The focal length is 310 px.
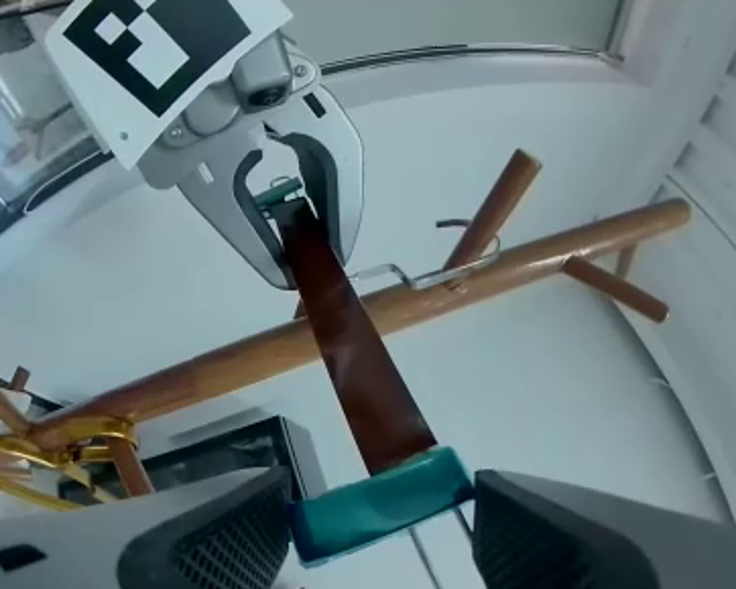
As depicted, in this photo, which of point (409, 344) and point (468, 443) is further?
point (409, 344)

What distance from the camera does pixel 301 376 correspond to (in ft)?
4.62

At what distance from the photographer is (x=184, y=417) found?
126.2 centimetres

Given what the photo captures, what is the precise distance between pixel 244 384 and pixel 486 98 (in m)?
0.83

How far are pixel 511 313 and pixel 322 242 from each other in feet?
5.13

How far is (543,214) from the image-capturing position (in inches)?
47.74

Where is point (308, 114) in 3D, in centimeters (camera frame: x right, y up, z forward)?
(-3.1, 9.4, 15.0)

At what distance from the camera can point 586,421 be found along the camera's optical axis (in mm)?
1175

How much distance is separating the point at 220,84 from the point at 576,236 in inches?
10.32

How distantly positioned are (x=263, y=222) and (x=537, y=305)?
1692 millimetres

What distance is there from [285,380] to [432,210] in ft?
3.28

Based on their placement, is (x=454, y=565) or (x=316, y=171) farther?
(x=454, y=565)

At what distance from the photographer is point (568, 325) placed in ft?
4.80

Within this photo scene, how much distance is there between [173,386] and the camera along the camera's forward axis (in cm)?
18.7

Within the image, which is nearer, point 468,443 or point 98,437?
point 98,437

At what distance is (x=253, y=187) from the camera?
2.198 feet

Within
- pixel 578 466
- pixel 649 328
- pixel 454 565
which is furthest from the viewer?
pixel 649 328

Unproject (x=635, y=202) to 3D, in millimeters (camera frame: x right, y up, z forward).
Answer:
(1299, 484, 1205)

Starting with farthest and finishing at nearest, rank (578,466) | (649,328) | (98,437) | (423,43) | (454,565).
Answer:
(649,328), (578,466), (454,565), (423,43), (98,437)

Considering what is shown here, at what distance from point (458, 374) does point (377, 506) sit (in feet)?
4.57

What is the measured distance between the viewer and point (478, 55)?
2.579 ft

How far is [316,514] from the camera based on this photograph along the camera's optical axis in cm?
9.3

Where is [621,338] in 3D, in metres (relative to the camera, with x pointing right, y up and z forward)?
(1.388, -0.212, 1.387)
